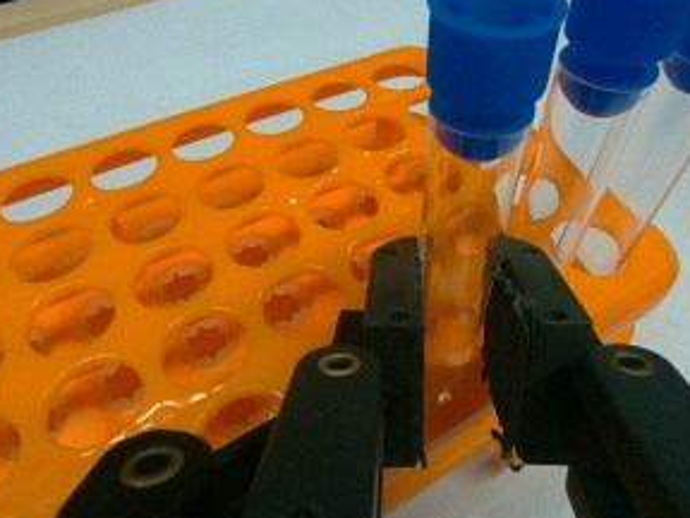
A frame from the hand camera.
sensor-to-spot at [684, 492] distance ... 46 mm.
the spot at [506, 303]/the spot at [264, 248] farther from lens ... The spot at [264, 248].
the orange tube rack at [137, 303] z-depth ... 123 mm.
